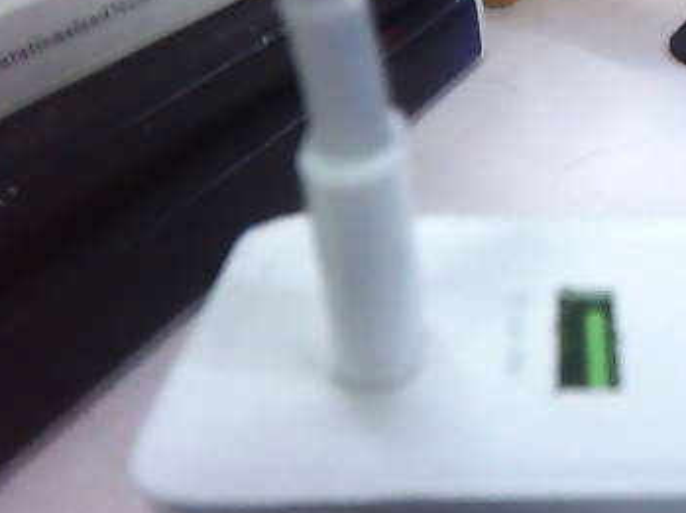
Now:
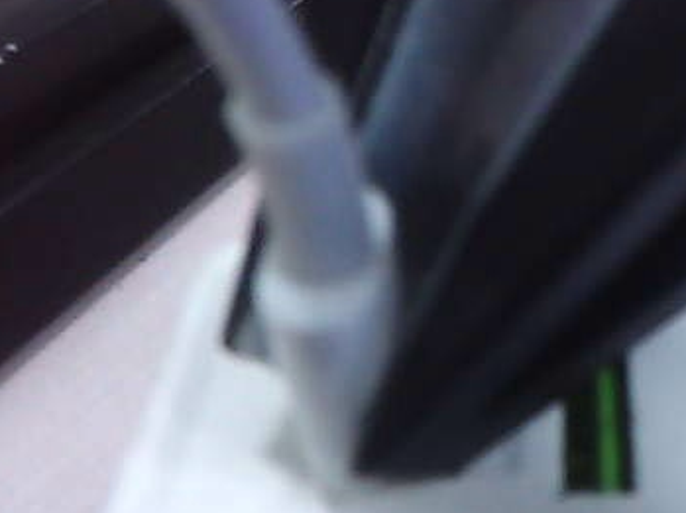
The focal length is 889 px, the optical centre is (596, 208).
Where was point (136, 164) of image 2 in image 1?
[116, 296]
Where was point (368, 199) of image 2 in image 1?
moved
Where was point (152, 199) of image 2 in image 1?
[127, 329]
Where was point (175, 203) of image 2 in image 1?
[148, 333]
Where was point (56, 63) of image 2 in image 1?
[49, 203]
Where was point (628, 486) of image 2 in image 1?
moved
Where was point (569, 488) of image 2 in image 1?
moved
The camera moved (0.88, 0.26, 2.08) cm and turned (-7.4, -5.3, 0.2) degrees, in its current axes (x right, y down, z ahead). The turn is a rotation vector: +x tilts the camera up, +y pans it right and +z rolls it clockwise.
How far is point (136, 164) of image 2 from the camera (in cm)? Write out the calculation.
In image 1: (116, 296)
Lens distortion: small
Without the rotation = (116, 296) rotated by (7.4, 5.3, -0.2) degrees = (219, 181)
Parallax in x = 219 - 136 = 83 px
Pixels from centre = 219 - 596 = -377 px
Depth = (focal length * move right - pixels from centre * move ahead) / parallax = (889 * 0.88 - (-377) * 2.08) / 83 = (782.32 - (-784.16)) / 83 = 1566.48 / 83 = 18.9 cm
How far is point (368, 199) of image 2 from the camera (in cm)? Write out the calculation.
In image 1: it moved, so can't triangulate
Estimated depth ≈ 5.2 cm
